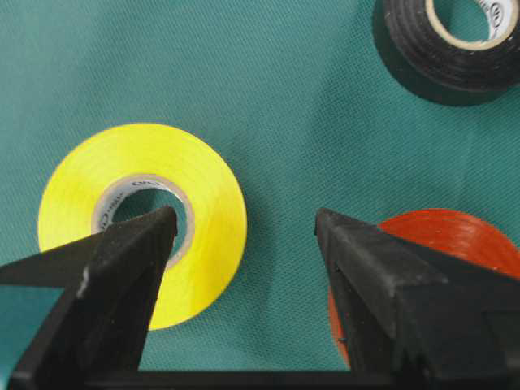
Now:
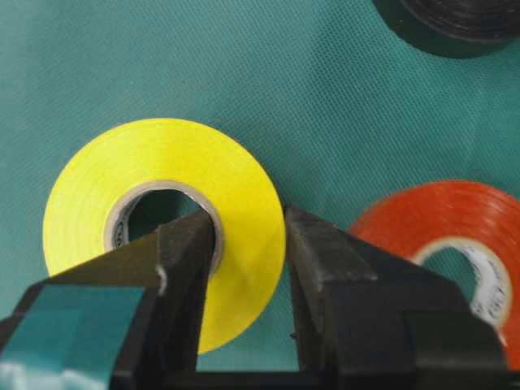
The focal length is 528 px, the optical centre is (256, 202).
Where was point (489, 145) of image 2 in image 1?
[477, 183]
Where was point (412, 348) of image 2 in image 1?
on the gripper
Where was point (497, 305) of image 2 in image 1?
hidden
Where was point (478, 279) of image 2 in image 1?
hidden
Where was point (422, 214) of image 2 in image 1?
[411, 235]
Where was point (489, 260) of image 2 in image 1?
hidden
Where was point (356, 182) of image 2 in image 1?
[355, 206]
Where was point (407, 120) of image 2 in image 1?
[404, 156]
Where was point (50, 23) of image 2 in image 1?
[102, 52]
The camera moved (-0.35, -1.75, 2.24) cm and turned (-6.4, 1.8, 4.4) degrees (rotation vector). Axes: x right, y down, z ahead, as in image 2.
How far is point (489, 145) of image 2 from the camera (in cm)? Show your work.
In image 1: (477, 183)
Lens distortion: small
Without the rotation = (477, 183) rotated by (6.4, -1.8, -4.4) degrees = (456, 108)
Disparity in y = 108 - 145 = -37 px
Pixels from centre = 108 - 202 = -94 px
Depth = (focal length * move down - pixels from centre * move ahead) / disparity = (528 * (-1.75) - (-94) * 2.24) / (-37) = (-924 - (-210.56)) / (-37) = -713.44 / (-37) = 19.3 cm
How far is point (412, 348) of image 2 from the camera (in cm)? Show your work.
In image 1: it moves with the camera, so can't triangulate
Estimated depth ≈ 7.8 cm
